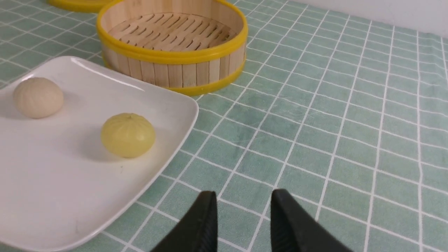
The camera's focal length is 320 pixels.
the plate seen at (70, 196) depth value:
30.9 cm
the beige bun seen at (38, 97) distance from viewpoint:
36.7 cm
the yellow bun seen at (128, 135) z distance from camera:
32.7 cm
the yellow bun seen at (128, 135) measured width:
5.6 cm
